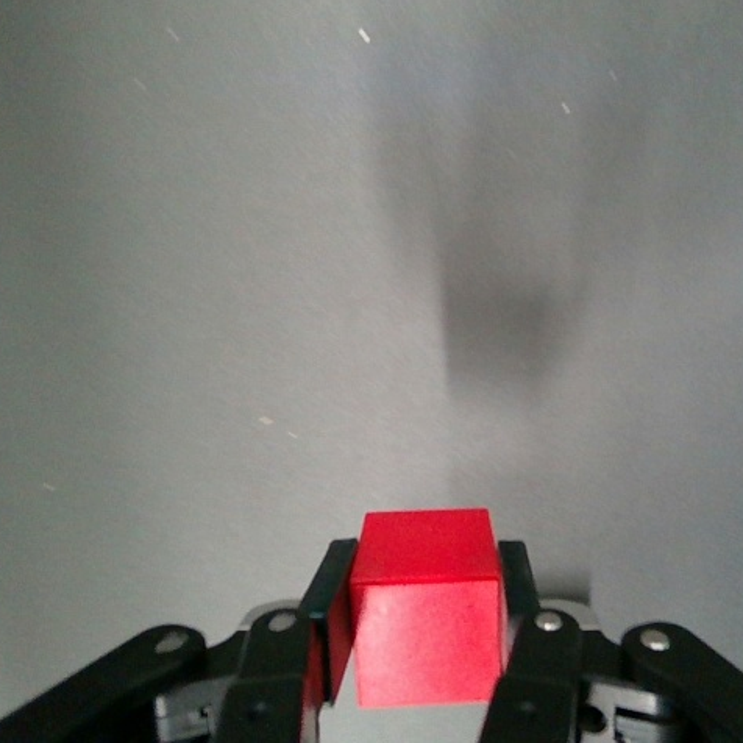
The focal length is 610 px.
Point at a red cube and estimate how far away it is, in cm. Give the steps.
Pixel: (425, 607)
Edges: (424, 511), (432, 704)
Span in pixels = √((432 − 424)² + (704 − 511)²) = 193 px
Real span ≈ 4.5 cm
Depth = focal length × real span / span in pixels = 610 × 4.5 / 193 = 14.2 cm
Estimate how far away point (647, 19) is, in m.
0.192
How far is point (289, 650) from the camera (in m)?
0.108
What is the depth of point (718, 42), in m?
0.193
